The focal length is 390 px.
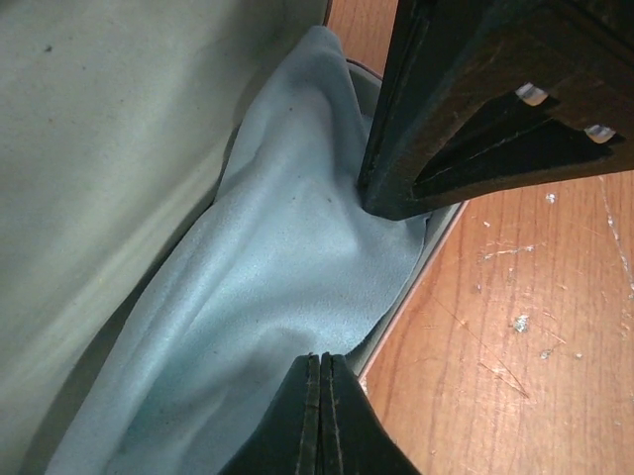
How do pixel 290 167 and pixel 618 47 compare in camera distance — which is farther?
pixel 290 167

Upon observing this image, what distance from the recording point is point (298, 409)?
2.65 inches

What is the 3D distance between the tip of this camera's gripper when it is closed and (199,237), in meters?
0.05

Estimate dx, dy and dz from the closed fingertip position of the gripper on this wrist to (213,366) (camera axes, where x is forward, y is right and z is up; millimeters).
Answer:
(3, -27, 2)

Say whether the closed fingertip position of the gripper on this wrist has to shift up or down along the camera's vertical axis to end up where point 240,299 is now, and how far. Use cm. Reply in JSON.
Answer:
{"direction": "up", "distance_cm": 1.9}

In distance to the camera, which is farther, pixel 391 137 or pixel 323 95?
pixel 323 95

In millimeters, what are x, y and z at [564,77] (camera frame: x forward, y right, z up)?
(62, 41, 26)

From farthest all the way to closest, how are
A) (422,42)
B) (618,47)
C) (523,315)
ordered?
(523,315) → (422,42) → (618,47)

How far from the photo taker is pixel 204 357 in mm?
98

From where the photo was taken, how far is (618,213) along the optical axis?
0.490 feet

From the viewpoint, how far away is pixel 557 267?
138 mm

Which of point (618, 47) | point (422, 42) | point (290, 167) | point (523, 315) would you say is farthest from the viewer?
point (523, 315)

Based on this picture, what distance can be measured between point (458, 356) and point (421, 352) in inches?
0.49

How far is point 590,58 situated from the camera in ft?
0.19

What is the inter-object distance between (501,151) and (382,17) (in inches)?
3.78

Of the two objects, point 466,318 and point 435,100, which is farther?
point 466,318

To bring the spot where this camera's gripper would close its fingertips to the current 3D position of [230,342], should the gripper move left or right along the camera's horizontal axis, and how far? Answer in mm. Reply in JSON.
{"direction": "left", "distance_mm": 23}

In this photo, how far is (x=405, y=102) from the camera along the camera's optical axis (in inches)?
3.43

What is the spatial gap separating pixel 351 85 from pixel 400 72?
0.04 m

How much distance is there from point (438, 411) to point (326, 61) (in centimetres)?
11.3

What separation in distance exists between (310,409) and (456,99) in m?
0.06

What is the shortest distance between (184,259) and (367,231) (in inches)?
2.16

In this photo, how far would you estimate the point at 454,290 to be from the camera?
129mm

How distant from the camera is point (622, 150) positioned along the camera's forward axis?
3.19 inches

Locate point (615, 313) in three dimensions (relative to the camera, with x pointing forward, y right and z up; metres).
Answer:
(0.135, 0.107, -0.026)

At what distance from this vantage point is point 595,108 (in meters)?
0.07

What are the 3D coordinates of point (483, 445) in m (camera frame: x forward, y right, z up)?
(0.115, 0.051, -0.062)
